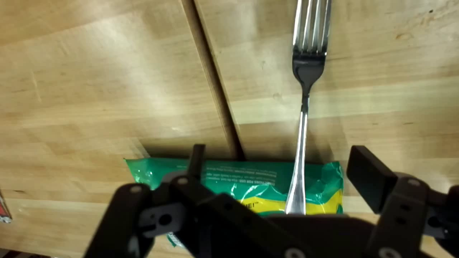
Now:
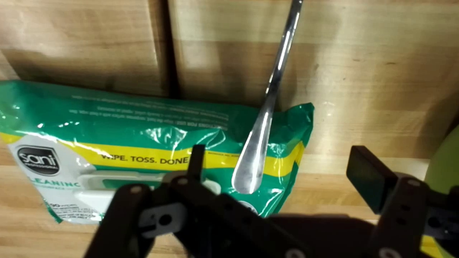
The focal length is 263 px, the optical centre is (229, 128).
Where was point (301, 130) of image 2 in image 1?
[332, 183]
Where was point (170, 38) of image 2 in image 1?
[232, 123]
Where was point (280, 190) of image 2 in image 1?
hidden
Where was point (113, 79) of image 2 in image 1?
hidden
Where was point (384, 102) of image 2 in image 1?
[415, 152]
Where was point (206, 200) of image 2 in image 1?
on the gripper
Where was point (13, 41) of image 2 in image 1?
[144, 134]
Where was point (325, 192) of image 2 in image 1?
hidden
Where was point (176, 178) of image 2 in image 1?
on the gripper
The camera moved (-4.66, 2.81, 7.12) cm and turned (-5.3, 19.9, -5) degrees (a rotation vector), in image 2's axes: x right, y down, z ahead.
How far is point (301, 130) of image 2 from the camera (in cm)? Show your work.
Same point in image 1: (332, 183)
Lens distortion: small
Corrected for the turn = (332, 183) rotated by (5.3, -19.9, 5) degrees = (231, 159)
Disparity in x = 231 − 301 = -70 px
Pixels from centre = 231 − 229 = 2 px
Depth = (focal length × move right − pixels from centre × move ahead) ÷ disparity = (263 × (-4.66) − 2 × 7.12) ÷ (-70) = (-1225.58 − 14.24) ÷ (-70) = -1239.82 ÷ (-70) = 17.7 cm
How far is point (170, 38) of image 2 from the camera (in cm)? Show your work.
Same point in image 1: (232, 123)
Lens distortion: small
Corrected for the turn = (232, 123) rotated by (5.3, -19.9, 5) degrees = (139, 93)
Disparity in y = 93 − 38 = 55 px
Pixels from centre = 93 − 128 = -35 px
Depth = (focal length × move down − pixels from centre × move ahead) ÷ disparity = (263 × 2.81 − (-35) × 7.12) ÷ 55 = (739.03 − (-249.2)) ÷ 55 = 988.23 ÷ 55 = 18.0 cm
